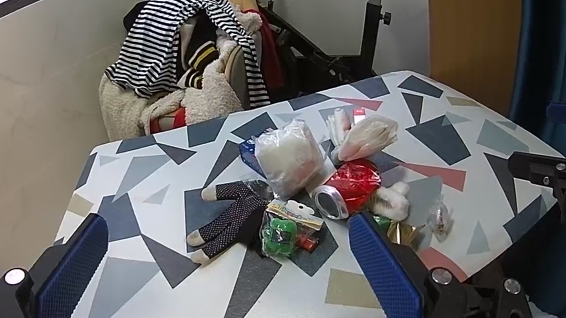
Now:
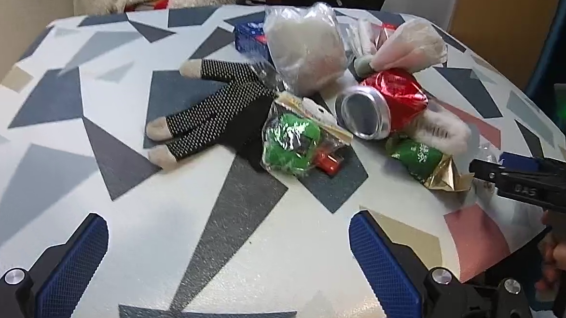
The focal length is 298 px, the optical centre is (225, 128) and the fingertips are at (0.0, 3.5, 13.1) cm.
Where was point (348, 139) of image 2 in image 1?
[318, 225]
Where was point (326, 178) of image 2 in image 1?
[307, 254]
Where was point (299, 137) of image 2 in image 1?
[282, 233]
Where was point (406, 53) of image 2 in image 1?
[357, 150]
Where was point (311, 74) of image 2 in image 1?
[293, 180]
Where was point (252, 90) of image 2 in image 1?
[251, 203]
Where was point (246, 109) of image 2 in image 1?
[249, 217]
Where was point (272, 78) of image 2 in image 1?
[265, 191]
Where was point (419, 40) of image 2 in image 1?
[364, 139]
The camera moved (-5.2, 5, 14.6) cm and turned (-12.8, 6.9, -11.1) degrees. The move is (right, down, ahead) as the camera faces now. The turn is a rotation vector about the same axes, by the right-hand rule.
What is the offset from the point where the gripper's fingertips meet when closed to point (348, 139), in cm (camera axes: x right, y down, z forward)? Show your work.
In image 1: (318, 225)
Lens distortion: small
With the camera's turn undone = (318, 225) rotated by (12.8, -6.9, 11.1) degrees = (264, 165)
Parallax in x = 264 - 348 = -84 px
Pixels from centre = 264 - 225 = 39 px
Depth = (focal length · move right - pixels from centre · move ahead) / parallax = (298 · (-5.2) - 39 · 14.6) / (-84) = (-1549.6 - 569.4) / (-84) = -2119 / (-84) = 25.2 cm
Right of the camera ≈ 11.1 cm
Down from the camera ≈ 0.9 cm
Offset = (right, down, depth) - fingertips = (11.1, 0.9, 25.2) - (0.0, 3.5, 13.1) = (11.1, -2.6, 12.1) cm
Between the fingers? no
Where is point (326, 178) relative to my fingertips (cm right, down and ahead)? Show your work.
In image 1: (307, 254)
Lens distortion: large, but it has little effect on this depth
With the camera's turn undone = (307, 254) rotated by (12.8, -6.9, 11.1) degrees = (248, 188)
Parallax in x = 248 - 326 = -78 px
Pixels from centre = 248 - 225 = 23 px
Depth = (focal length · move right - pixels from centre · move ahead) / parallax = (298 · (-5.2) - 23 · 14.6) / (-78) = (-1549.6 - 335.8) / (-78) = -1885.4 / (-78) = 24.2 cm
Right of the camera ≈ 8.6 cm
Down from the camera ≈ 4.3 cm
Offset = (right, down, depth) - fingertips = (8.6, 4.3, 24.2) - (0.0, 3.5, 13.1) = (8.6, 0.8, 11.1) cm
Between the fingers? no
